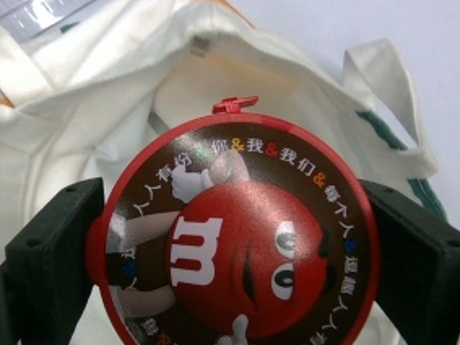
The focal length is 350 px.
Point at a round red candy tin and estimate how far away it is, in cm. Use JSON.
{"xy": [234, 261], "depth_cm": 6.8}
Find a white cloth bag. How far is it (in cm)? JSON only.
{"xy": [164, 54], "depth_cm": 14.7}
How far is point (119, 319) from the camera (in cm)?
7.0
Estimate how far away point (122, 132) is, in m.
0.219
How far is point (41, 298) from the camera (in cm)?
6.4
